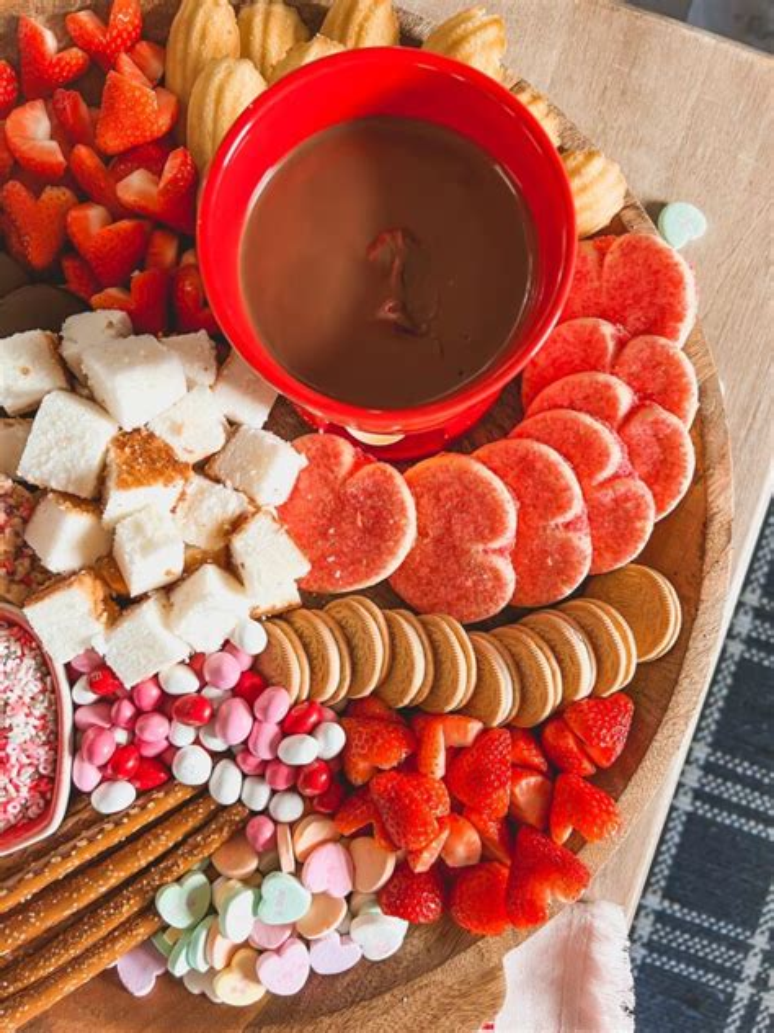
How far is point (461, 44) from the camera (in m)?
0.52
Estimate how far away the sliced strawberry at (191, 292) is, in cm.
52.6
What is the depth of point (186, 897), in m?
0.51
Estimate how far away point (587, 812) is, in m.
0.50
